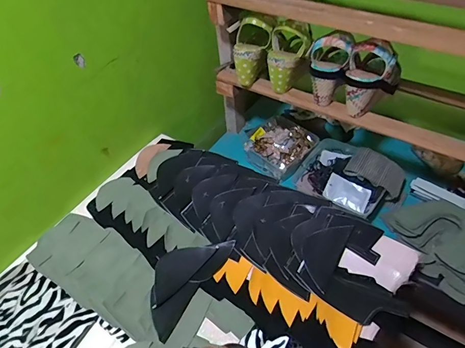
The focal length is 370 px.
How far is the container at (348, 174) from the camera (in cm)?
87.3
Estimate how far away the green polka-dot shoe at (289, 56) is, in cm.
77.0
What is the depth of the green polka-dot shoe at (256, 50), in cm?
79.5
